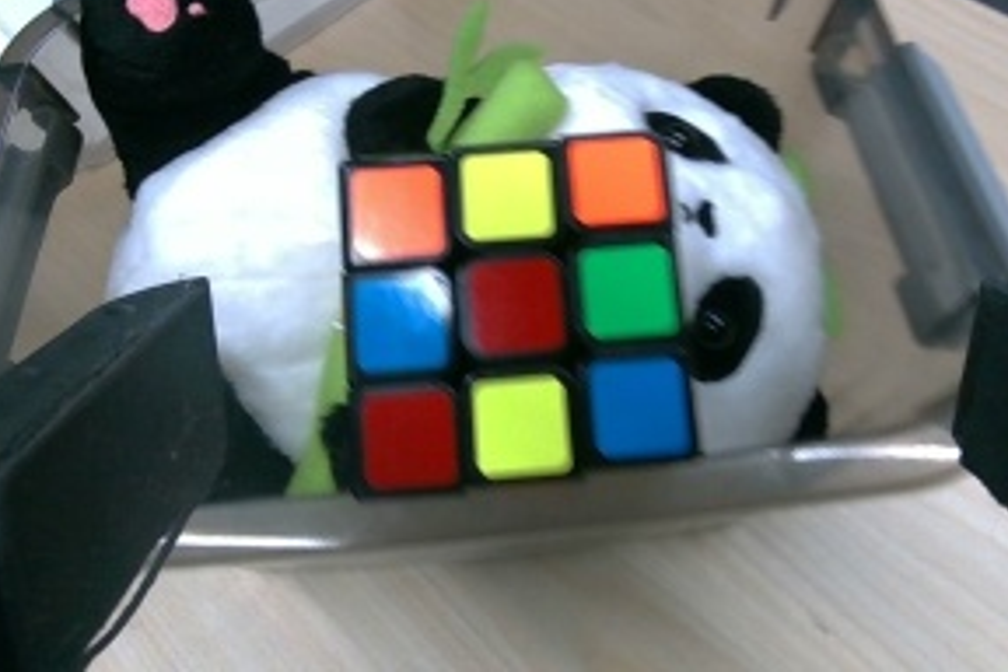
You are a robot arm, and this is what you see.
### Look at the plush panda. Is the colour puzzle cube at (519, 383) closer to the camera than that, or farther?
closer

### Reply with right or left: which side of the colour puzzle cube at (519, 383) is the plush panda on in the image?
left

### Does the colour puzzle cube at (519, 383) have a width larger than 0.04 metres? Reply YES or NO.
YES

